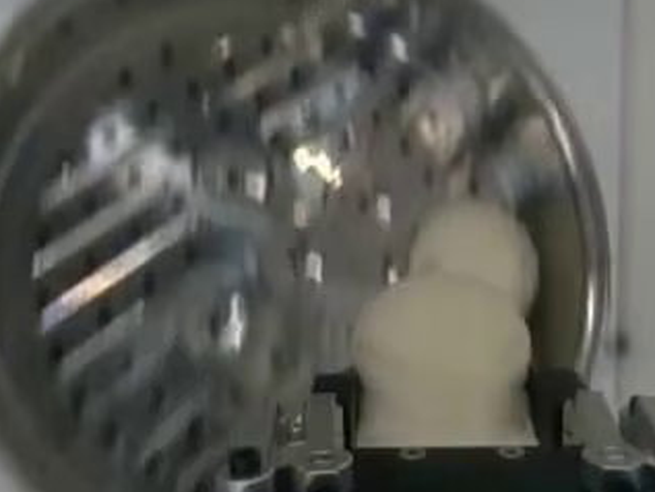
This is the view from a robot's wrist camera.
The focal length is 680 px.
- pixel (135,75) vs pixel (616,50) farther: Pixel (616,50).
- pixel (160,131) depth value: 361 millimeters.
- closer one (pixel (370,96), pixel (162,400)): Pixel (162,400).
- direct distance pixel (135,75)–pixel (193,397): 166 millimeters.
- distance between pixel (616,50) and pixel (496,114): 339 millimeters.
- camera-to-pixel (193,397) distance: 335 millimeters.
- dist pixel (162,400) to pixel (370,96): 196 millimeters.
